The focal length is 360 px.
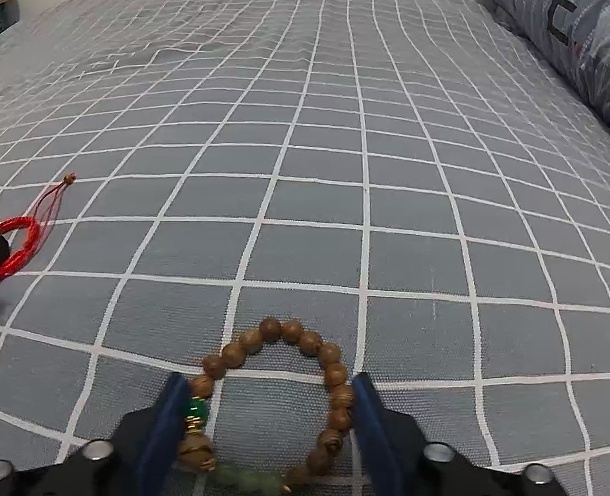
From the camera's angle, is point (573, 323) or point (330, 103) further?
point (330, 103)

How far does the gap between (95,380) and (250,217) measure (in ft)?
0.332

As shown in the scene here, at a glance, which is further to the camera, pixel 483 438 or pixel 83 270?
pixel 83 270

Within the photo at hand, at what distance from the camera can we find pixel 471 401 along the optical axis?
0.112 meters

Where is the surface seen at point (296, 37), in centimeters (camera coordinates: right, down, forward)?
(-0.6, -31.0, 46.1)

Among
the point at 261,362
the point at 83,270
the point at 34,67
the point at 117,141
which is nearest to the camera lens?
the point at 261,362

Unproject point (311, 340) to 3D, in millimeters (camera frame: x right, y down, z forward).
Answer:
(3, 32, 123)

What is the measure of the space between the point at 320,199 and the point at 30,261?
0.508ft

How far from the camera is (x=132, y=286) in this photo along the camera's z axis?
137 millimetres

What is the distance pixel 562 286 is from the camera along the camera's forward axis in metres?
0.154

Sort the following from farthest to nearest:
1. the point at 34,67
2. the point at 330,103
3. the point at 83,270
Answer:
the point at 34,67 → the point at 330,103 → the point at 83,270

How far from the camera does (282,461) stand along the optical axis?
95mm

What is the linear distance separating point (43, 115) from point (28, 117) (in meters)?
0.026

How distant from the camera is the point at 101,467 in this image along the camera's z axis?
2.20 inches

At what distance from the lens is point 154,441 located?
6.9cm

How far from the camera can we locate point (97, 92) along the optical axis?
318mm

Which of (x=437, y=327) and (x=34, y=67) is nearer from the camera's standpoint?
(x=437, y=327)

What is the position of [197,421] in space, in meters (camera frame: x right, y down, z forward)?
(-0.034, 0.054, 0.100)

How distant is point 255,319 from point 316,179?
0.315 feet

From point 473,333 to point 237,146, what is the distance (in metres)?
0.174

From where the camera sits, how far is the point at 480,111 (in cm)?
32.4

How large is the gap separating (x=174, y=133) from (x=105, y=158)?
2.04 inches

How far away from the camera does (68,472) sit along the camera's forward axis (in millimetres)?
52
